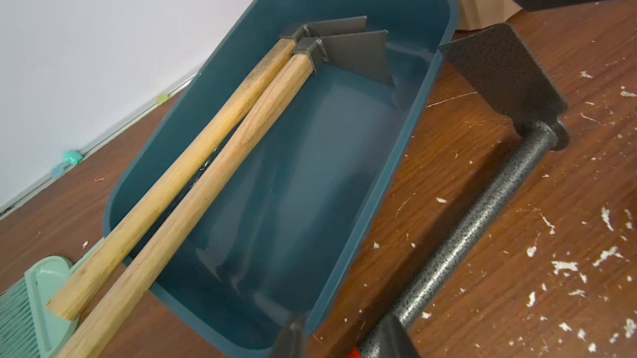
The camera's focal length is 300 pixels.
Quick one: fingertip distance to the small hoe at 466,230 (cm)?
17.0 cm.
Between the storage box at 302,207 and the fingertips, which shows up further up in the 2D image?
The storage box at 302,207.
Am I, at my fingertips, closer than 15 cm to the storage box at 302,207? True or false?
False.
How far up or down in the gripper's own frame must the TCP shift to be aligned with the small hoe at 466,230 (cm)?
6.9 cm down.
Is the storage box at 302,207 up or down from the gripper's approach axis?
Down.
